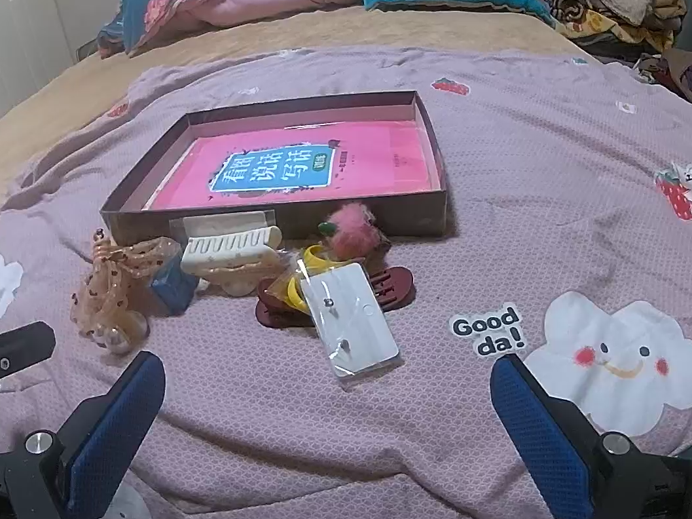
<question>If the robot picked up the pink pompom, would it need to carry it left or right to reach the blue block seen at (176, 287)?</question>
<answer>left</answer>
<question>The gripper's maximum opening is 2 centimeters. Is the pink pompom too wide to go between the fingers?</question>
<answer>Yes.</answer>
